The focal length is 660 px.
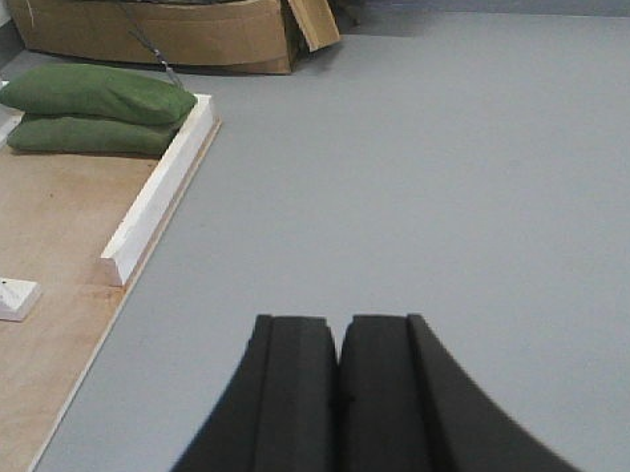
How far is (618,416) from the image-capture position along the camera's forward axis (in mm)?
1120

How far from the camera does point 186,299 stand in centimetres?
136.2

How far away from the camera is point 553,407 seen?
1.139 metres

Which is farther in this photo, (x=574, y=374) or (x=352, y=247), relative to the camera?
(x=352, y=247)

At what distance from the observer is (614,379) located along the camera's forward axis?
3.853ft

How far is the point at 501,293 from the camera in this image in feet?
4.396

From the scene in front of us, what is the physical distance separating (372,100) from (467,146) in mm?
354

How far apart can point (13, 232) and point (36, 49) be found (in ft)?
3.289

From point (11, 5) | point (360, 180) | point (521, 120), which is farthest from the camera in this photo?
point (11, 5)

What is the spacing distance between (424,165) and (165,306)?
74.1 centimetres

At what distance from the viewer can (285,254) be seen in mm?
1451

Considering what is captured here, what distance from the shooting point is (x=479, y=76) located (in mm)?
2024

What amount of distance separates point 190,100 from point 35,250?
54.6cm

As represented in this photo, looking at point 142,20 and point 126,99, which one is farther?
point 142,20

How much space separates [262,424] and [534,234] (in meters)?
1.450

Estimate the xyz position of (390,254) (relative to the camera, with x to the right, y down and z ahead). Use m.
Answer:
(0.164, 0.041, 1.437)

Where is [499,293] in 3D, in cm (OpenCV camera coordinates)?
(37.4, 11.6, 134.0)

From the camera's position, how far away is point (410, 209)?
155.0cm

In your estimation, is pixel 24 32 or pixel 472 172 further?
pixel 24 32

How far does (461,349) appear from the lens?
4.014ft

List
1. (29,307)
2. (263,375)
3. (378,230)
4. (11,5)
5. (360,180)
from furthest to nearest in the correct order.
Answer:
(11,5)
(360,180)
(378,230)
(29,307)
(263,375)

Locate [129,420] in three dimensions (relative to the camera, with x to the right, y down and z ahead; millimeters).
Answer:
(-312, 311, 1158)

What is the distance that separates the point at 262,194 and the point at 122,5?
0.814 metres
